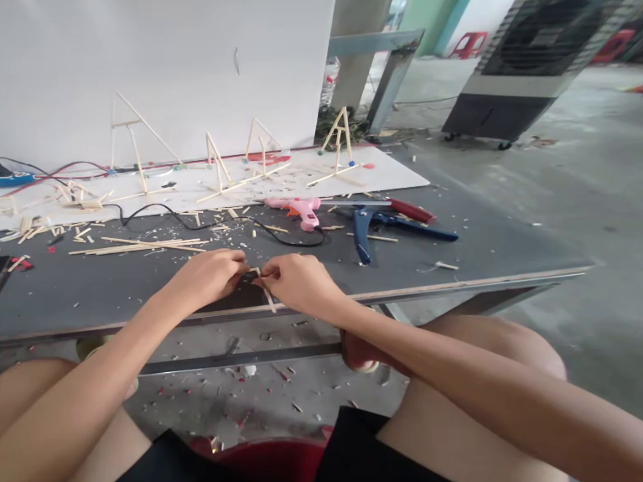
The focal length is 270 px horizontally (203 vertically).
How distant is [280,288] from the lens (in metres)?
0.313

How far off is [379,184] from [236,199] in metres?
0.312

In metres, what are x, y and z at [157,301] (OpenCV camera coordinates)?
(-0.178, 0.091, 0.259)

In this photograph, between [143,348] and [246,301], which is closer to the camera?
[143,348]

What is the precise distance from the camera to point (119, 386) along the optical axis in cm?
20.8

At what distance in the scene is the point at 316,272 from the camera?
31.9 cm

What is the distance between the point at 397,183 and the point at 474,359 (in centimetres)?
48.1

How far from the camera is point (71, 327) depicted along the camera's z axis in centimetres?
27.2

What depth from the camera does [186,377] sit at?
2.699ft

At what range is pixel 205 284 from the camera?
286 mm

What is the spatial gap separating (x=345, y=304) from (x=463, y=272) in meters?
0.239

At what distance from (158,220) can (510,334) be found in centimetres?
53.9

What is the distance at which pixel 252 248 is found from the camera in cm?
43.6

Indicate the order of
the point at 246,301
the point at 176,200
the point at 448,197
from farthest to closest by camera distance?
the point at 448,197, the point at 176,200, the point at 246,301

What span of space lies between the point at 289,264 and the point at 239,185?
358 mm

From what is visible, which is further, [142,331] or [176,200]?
[176,200]

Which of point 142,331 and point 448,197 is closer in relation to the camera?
point 142,331

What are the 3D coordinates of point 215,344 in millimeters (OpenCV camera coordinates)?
(-389, 526, 942)

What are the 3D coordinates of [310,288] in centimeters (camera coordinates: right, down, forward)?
(-1.3, 6.8, 29.8)

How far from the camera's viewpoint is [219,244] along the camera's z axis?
430 mm

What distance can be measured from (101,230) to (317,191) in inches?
18.03

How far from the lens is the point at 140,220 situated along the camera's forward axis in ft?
1.469

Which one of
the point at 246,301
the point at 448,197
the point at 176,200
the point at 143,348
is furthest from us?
the point at 448,197
